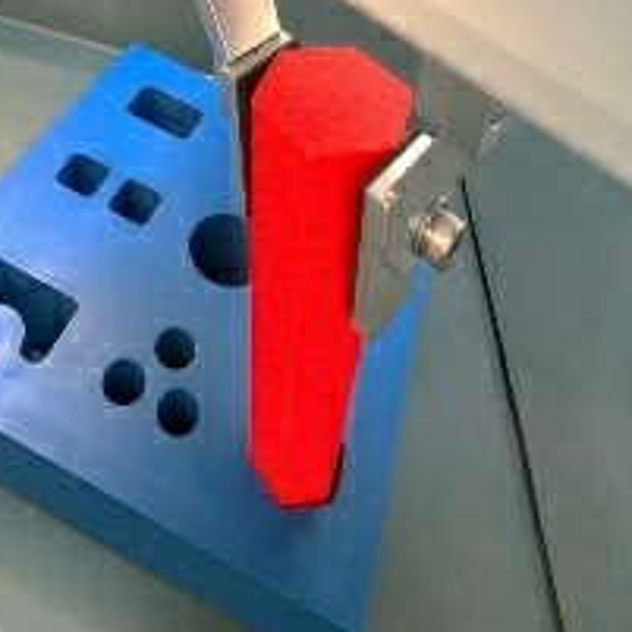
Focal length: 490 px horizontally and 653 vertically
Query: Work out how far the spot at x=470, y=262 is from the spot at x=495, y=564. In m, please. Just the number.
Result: 0.184
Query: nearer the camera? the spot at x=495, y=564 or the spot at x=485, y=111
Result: spot at x=485, y=111
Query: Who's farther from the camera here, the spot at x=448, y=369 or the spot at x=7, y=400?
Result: spot at x=448, y=369
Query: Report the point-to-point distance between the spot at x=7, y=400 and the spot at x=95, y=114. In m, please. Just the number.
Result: 0.156
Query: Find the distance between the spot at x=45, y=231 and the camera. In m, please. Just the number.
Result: 0.243
